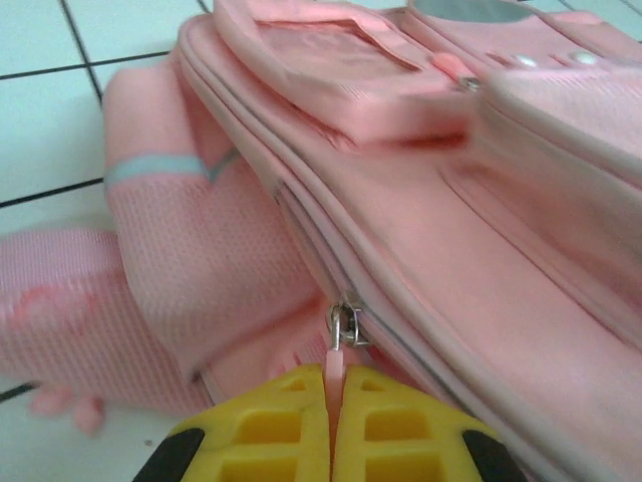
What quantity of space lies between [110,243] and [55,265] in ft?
0.086

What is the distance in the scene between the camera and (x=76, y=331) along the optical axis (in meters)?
0.177

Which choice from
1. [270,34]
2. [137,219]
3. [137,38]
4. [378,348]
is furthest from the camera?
[137,38]

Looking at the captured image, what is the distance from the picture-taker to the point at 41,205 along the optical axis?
0.695 feet

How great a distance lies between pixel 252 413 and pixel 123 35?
1.039 ft

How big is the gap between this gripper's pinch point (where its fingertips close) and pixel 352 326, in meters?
0.016

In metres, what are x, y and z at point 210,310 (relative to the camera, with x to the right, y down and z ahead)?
(-0.041, 0.025, 0.150)

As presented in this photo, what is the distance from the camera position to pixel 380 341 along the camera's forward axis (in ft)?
0.312

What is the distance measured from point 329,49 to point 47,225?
0.179 meters

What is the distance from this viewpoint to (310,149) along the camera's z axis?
0.446 feet

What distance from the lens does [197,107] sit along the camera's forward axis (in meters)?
0.196

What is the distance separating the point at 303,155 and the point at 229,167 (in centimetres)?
5.7

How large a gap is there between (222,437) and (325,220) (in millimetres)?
68

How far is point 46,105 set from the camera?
24.6cm

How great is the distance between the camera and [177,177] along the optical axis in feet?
0.568

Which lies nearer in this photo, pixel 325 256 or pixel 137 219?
pixel 325 256

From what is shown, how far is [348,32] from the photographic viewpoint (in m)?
0.239

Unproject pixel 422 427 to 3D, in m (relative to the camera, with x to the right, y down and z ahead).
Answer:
(0.018, 0.032, 0.068)

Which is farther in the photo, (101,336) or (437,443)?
(101,336)

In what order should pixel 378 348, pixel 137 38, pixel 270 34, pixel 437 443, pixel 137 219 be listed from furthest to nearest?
pixel 137 38
pixel 270 34
pixel 137 219
pixel 378 348
pixel 437 443

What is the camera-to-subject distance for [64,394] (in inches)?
6.68

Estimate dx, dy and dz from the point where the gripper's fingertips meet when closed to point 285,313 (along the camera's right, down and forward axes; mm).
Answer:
(-15, -7, 61)

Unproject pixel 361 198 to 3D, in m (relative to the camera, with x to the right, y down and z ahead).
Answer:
(0.013, -0.014, 0.122)

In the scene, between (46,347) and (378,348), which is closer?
(378,348)

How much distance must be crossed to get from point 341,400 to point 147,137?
15.7 centimetres

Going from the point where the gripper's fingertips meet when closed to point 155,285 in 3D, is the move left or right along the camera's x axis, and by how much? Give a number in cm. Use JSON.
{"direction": "left", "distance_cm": 6.3}

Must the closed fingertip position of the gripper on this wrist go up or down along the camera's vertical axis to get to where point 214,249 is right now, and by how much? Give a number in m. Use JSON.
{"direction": "up", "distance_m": 0.032}
